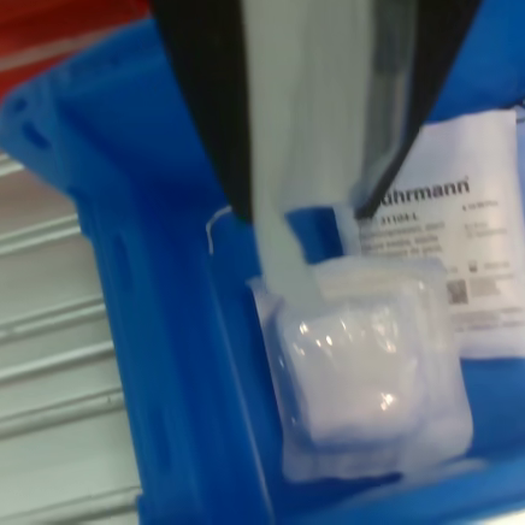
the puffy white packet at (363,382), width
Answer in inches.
About 2.6 in.
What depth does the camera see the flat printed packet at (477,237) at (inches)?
About 10.3 in.
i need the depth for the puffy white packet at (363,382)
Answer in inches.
About 9.6 in.
